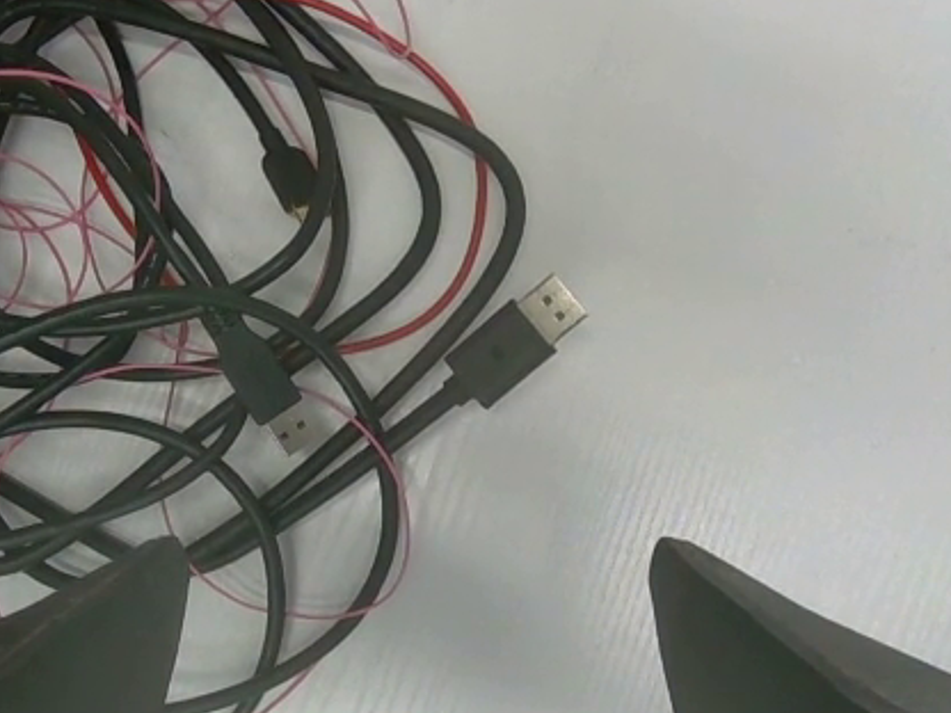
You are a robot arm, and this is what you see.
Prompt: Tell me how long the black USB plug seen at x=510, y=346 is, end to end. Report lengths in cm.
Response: 4.1cm

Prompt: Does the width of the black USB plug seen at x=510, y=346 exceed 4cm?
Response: no

